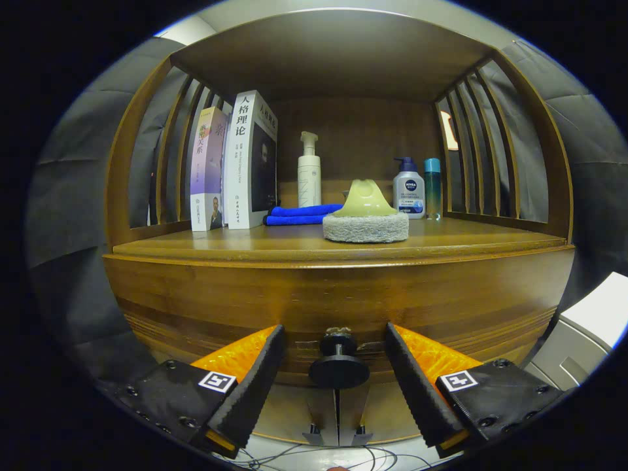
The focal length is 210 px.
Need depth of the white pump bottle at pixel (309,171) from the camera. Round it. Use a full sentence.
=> Looking through the camera, the white pump bottle at pixel (309,171) is about 37 cm away.
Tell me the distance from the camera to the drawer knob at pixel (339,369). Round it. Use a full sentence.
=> Seen from the camera, the drawer knob at pixel (339,369) lies at a depth of 10 cm.
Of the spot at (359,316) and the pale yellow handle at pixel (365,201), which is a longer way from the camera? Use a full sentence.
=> Of the spot at (359,316) and the pale yellow handle at pixel (365,201), the camera is farther from the pale yellow handle at pixel (365,201).
